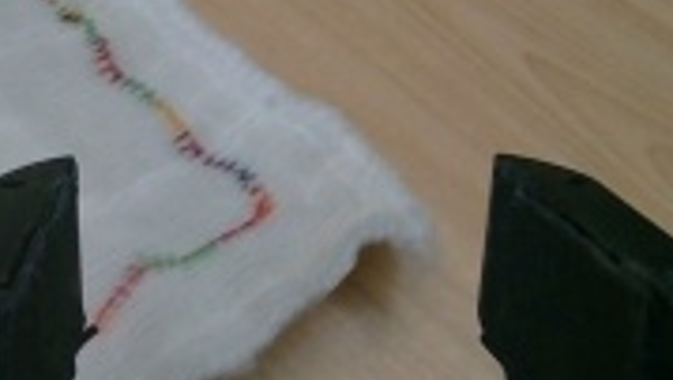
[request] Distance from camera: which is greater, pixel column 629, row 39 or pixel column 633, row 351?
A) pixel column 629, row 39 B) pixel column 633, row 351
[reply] A) pixel column 629, row 39
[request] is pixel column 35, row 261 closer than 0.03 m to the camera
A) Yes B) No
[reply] B) No
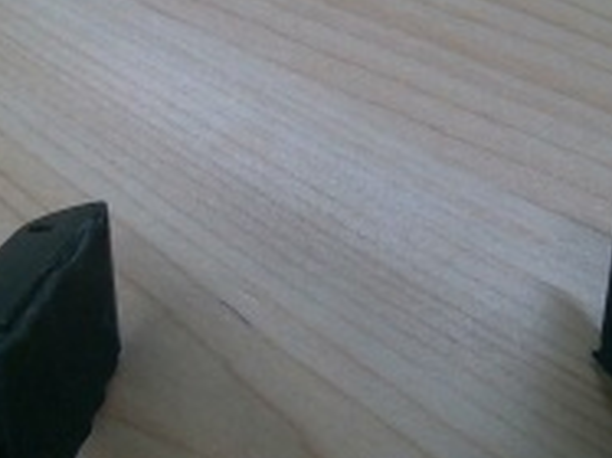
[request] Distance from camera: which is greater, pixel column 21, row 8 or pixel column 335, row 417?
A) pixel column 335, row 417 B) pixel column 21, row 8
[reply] B) pixel column 21, row 8
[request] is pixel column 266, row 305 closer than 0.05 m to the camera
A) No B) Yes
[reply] A) No
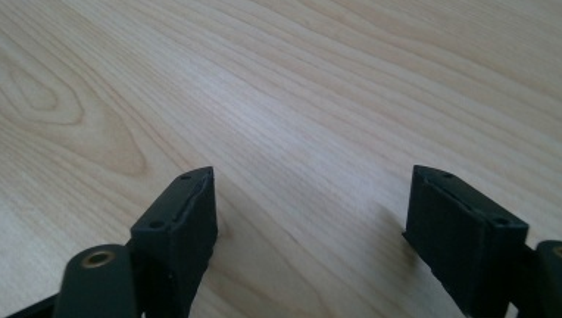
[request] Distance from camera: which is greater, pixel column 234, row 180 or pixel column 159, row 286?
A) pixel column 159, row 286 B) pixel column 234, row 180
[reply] B) pixel column 234, row 180
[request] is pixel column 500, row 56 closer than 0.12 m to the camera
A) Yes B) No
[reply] B) No
